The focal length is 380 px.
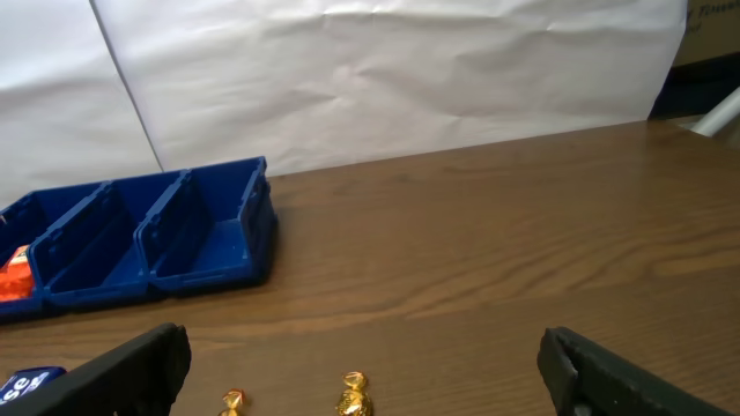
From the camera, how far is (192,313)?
36.2 centimetres

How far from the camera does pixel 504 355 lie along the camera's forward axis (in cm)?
27.8

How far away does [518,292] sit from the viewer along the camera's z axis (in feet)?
1.083

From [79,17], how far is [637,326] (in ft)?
2.278

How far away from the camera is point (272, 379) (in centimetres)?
28.7

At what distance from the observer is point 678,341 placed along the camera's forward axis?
269 millimetres

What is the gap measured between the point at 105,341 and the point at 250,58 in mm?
384

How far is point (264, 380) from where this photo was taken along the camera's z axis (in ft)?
0.941

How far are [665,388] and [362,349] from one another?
0.835 ft

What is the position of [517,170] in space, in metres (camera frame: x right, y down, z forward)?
(0.209, -0.058, 0.529)

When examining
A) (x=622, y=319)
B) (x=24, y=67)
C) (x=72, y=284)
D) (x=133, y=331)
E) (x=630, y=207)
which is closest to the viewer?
(x=622, y=319)

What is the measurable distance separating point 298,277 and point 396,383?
15.9 cm

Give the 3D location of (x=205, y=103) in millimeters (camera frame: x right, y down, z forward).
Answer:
(-235, -157, 546)

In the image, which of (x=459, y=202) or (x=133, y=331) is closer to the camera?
(x=133, y=331)

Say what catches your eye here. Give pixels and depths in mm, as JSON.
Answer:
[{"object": "white backdrop", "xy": [382, 69], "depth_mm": 544}]

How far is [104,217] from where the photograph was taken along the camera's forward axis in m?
0.439

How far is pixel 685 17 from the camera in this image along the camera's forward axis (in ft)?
1.764

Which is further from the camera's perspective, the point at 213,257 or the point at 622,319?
the point at 213,257
